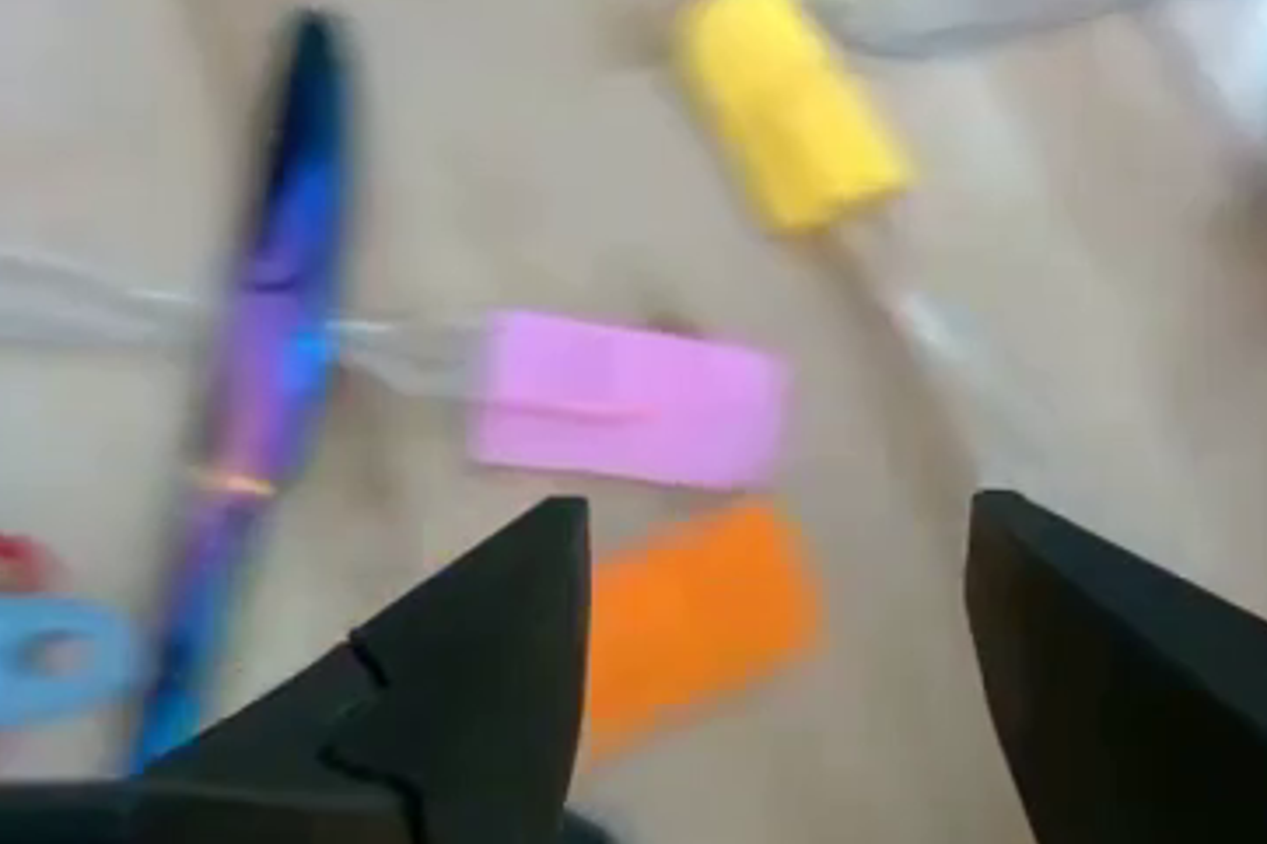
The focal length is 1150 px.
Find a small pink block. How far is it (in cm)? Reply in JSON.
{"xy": [607, 400], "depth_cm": 23.6}
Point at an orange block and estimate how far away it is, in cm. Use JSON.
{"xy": [708, 597], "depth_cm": 23.0}
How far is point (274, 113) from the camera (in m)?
0.250
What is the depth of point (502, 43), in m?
0.265
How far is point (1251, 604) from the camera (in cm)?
24.5
